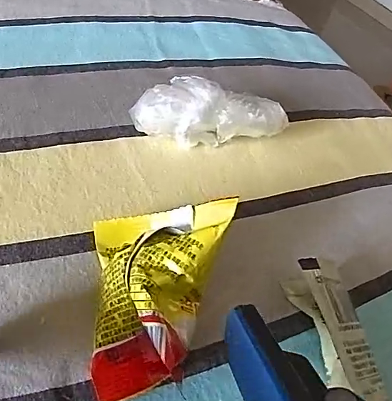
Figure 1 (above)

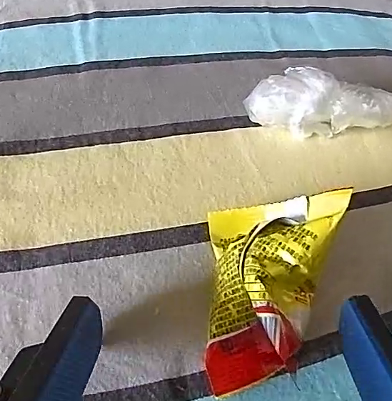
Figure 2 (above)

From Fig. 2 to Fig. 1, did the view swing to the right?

yes

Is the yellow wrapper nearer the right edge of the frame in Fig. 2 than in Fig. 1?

yes

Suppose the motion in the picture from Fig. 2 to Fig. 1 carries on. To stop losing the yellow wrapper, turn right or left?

left

